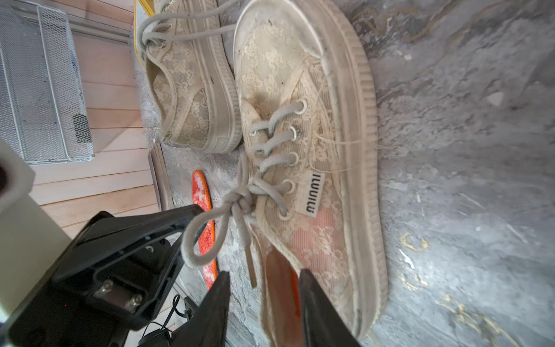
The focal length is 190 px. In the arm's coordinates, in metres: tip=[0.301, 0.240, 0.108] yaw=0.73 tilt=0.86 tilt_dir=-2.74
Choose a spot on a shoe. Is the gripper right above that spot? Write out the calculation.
Shoe: pixel (189, 77)
Spot straight below the gripper: (294, 262)
Error right in the picture ≈ -0.157 m
Error up in the picture ≈ 0.115 m
Picture right, in the arm's axes = (cos(yaw), sin(yaw)) = (cos(0.73), sin(0.73)) = (0.745, 0.667)
Picture up, in the arm's axes = (-sin(yaw), cos(yaw)) = (-0.667, 0.745)
Move = error right * picture right + error up * picture up = -0.157 * (0.745, 0.667) + 0.115 * (-0.667, 0.745) = (-0.194, -0.019) m
New position = tip + move = (0.301, 0.240) + (-0.194, -0.019) = (0.107, 0.221) m
Length of the move = sqrt((-0.194)^2 + (-0.019)^2) = 0.195 m
Lined up (within 0.02 m)? 0.195 >= 0.02, so no
